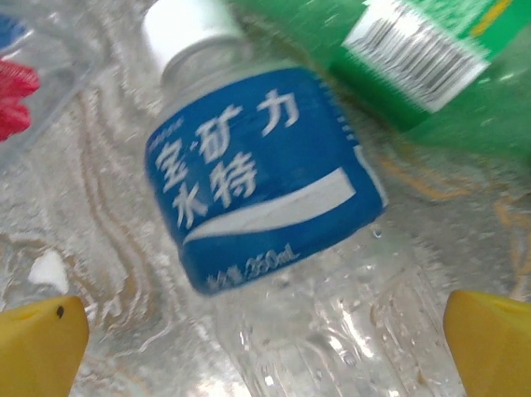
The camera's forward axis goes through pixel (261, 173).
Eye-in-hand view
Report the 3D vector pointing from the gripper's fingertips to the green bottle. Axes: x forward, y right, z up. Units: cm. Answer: (-0.7, 4.2, 6.8)
